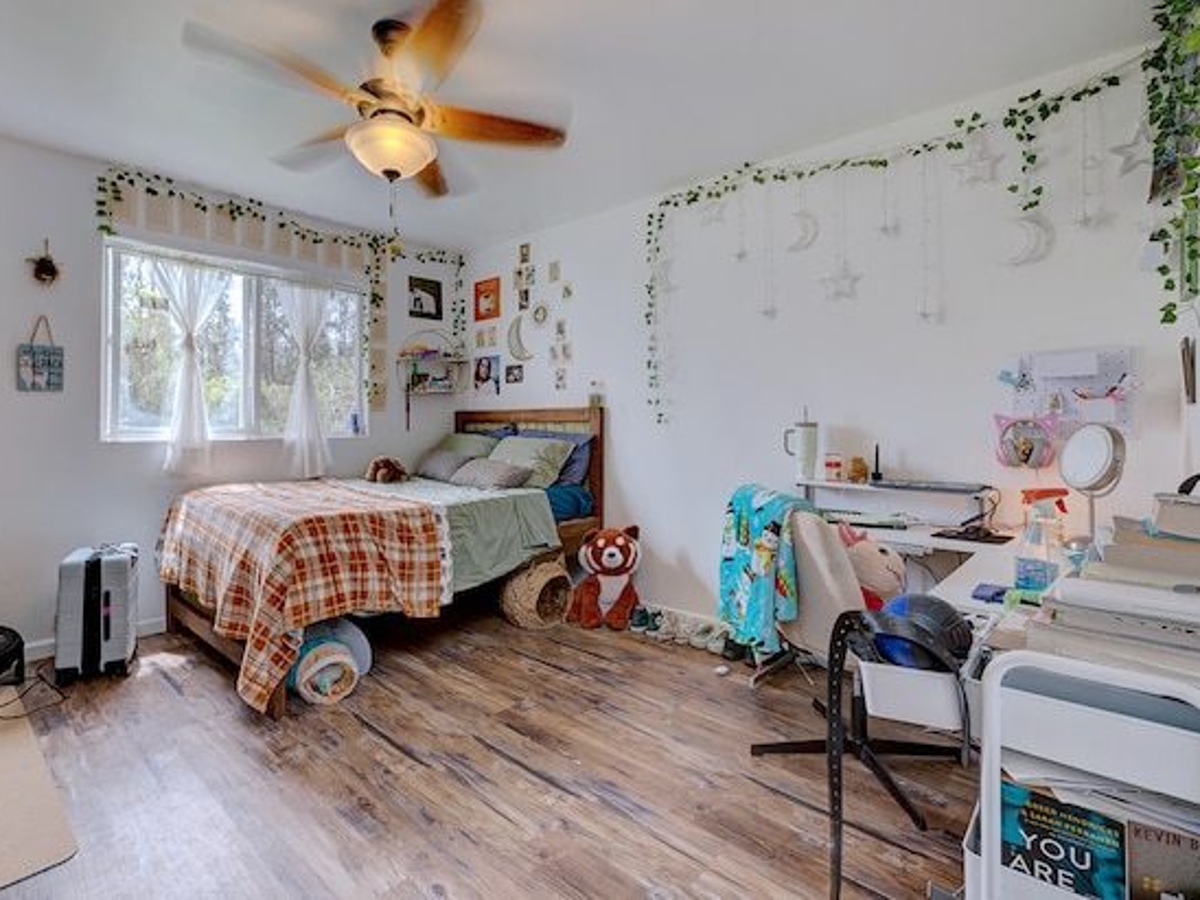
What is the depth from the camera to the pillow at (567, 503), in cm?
385.1
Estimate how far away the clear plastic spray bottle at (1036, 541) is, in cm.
199.3
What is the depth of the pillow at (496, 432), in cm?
451.4
